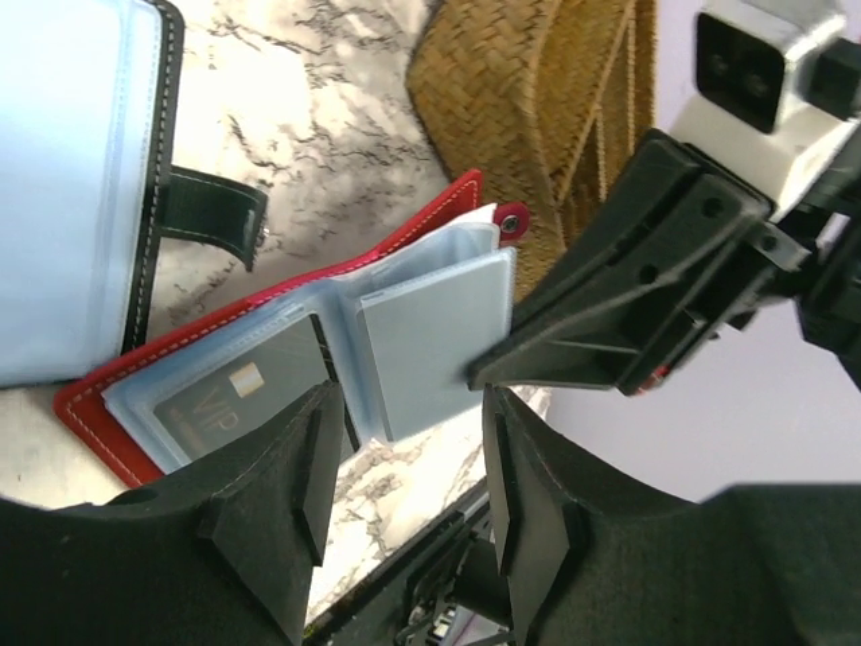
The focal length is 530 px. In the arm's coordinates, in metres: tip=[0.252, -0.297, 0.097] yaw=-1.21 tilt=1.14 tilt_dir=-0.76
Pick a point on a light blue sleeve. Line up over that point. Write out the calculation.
Light blue sleeve: at (81, 175)
Spot straight below the gripper: (279, 357)
Gap right in the image ≈ -0.032 m
Gap up in the image ≈ 0.060 m
Image right, in the arm's axes = (cos(yaw), sin(yaw)) = (cos(-1.21), sin(-1.21)) = (0.353, -0.936)
Image up, in the arm's axes = (-sin(yaw), cos(yaw)) = (0.936, 0.353)
Move = gap right * image right + gap up * image up = -0.032 * (0.353, -0.936) + 0.060 * (0.936, 0.353) = (0.045, 0.051) m
Target = tip + move = (0.252, -0.297) + (0.045, 0.051) = (0.297, -0.246) m
Length of the move = sqrt(0.045^2 + 0.051^2) = 0.068 m
Lined up to begin with (within 0.02 m)? 0.068 >= 0.02, so no
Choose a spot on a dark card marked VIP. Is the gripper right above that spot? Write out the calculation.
Dark card marked VIP: at (236, 393)
Spot straight below the gripper: (279, 357)
Gap right in the image ≈ -0.014 m
Gap up in the image ≈ -0.009 m
Image right, in the arm's axes = (cos(yaw), sin(yaw)) = (cos(-1.21), sin(-1.21)) = (0.353, -0.936)
Image up, in the arm's axes = (-sin(yaw), cos(yaw)) = (0.936, 0.353)
Move = gap right * image right + gap up * image up = -0.014 * (0.353, -0.936) + (-0.009) * (0.936, 0.353) = (-0.013, 0.010) m
Target = tip + move = (0.252, -0.297) + (-0.013, 0.010) = (0.239, -0.287) m
Length of the move = sqrt((-0.013)^2 + 0.010^2) = 0.016 m
Lined up (within 0.02 m)? 0.016 < 0.02, so yes
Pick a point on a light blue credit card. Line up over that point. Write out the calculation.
Light blue credit card: at (433, 343)
Spot straight below the gripper: (279, 357)
Gap right in the image ≈ 0.042 m
Gap up in the image ≈ -0.007 m, ignoring height (the point only appears above the landing spot because of the viewpoint)
Image right, in the arm's axes = (cos(yaw), sin(yaw)) = (cos(-1.21), sin(-1.21)) = (0.353, -0.936)
Image up, in the arm's axes = (-sin(yaw), cos(yaw)) = (0.936, 0.353)
Move = gap right * image right + gap up * image up = 0.042 * (0.353, -0.936) + (-0.007) * (0.936, 0.353) = (0.008, -0.042) m
Target = tip + move = (0.252, -0.297) + (0.008, -0.042) = (0.260, -0.339) m
Length of the move = sqrt(0.008^2 + (-0.042)^2) = 0.043 m
Lined up to begin with (within 0.02 m)? 0.043 >= 0.02, so no
